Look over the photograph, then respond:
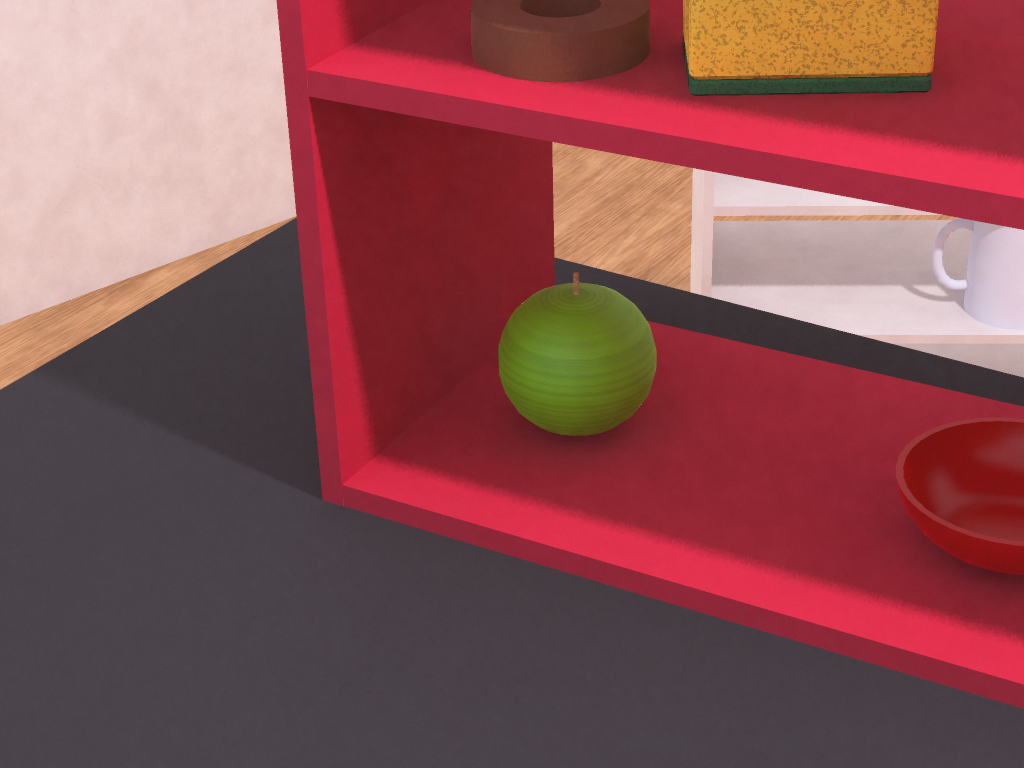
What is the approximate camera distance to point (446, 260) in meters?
0.87

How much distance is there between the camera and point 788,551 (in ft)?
2.56

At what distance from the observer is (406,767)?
2.254ft

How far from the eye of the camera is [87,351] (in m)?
0.97

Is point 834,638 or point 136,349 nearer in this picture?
point 834,638

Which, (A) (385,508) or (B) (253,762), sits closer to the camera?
(B) (253,762)

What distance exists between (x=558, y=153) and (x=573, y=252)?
40.2 centimetres

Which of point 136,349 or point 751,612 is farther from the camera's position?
point 136,349

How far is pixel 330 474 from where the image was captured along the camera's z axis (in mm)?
833

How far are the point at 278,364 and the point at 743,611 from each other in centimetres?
30.8

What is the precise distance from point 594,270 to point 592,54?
328mm

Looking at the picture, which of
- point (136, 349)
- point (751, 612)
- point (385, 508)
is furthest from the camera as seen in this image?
point (136, 349)

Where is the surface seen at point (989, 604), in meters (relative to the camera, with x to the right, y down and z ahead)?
(0.188, 0.087, 0.744)

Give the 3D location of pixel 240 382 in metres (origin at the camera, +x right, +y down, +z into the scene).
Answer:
(-0.135, -0.001, 0.938)

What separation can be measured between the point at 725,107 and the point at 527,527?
0.21 m

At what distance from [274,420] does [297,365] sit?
0.05 meters

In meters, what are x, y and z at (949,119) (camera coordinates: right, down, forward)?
(0.156, -0.094, 0.675)

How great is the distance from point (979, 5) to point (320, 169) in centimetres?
28.0

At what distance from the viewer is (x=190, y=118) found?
2.92 m

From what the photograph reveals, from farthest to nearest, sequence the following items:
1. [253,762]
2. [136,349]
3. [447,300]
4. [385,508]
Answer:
[136,349] → [447,300] → [385,508] → [253,762]

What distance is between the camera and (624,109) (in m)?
0.69

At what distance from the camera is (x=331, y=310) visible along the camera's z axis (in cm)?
79.3

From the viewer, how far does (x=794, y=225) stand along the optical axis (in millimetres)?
2058
